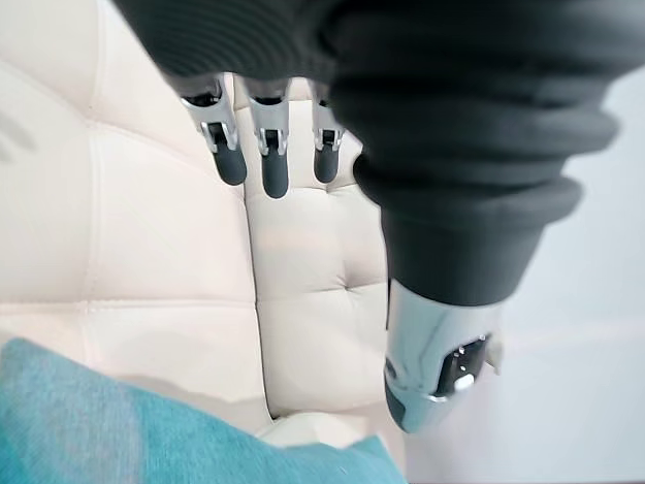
Compute the depth of pixel 1,406 in camera coordinates. Report lengths in millimeters. Format: JSON Answer: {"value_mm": 136}
Need depth of pixel 251,308 from the camera. Report lengths in millimeters. Format: JSON Answer: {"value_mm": 530}
From the camera's point of view, is pixel 75,135 more than 400 millimetres away? Format: JSON Answer: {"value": false}
In this picture, how far from the camera is pixel 107,197? Report lengths in millimeters. Format: JSON Answer: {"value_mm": 308}
Please estimate how far pixel 143,362 lies from pixel 251,308. Report lengths in millimeters. Format: JSON Answer: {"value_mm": 236}
